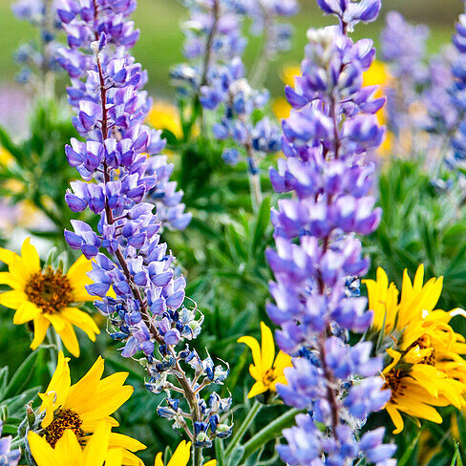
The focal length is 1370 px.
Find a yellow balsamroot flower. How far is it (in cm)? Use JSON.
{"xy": [419, 349], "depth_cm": 54.4}
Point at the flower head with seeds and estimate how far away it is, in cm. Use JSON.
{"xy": [45, 295], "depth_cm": 59.0}
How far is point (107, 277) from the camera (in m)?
0.499
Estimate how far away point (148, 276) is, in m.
0.501
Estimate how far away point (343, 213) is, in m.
0.403
